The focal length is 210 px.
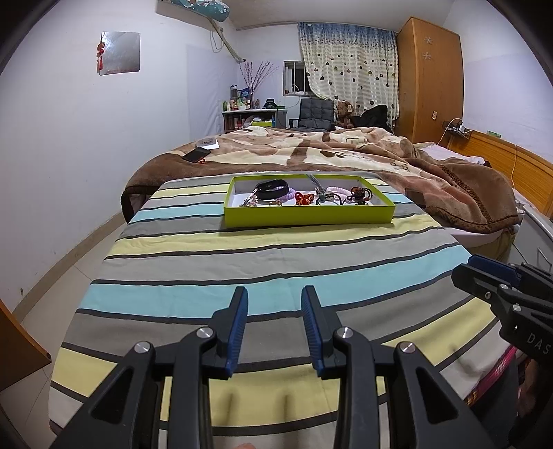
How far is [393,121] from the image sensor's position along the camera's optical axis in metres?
2.044

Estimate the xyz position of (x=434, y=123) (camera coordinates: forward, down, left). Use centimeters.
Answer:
(136.2, -107.7, -152.4)

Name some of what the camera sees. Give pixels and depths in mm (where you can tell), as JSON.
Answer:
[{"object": "phone", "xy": [196, 154], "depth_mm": 904}, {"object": "black band", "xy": [272, 188]}, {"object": "lilac coil bracelet", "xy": [289, 197]}, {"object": "striped cover", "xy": [262, 262], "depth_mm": 250}, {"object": "brown blanket", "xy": [328, 152], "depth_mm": 948}, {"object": "shallow green tray", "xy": [309, 214], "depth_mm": 307}]

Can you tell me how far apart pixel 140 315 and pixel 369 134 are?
161.5 centimetres

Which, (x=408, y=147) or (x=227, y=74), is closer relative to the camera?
(x=408, y=147)

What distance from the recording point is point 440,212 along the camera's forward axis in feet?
1.748

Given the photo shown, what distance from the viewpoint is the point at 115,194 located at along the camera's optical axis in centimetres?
122.4

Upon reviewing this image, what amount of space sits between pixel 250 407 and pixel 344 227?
0.267 meters

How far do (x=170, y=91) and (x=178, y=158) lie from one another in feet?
4.115

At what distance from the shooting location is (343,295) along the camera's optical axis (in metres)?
0.205

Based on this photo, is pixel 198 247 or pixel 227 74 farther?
pixel 227 74

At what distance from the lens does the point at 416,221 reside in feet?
1.070

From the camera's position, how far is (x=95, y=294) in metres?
0.185

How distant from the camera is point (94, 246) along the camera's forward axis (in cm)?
110.4

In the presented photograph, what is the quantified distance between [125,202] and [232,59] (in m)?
2.613

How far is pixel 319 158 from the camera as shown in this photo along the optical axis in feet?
3.016

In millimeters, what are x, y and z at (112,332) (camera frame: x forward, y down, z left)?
(150, 95, 159)

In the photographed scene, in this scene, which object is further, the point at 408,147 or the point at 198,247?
the point at 408,147
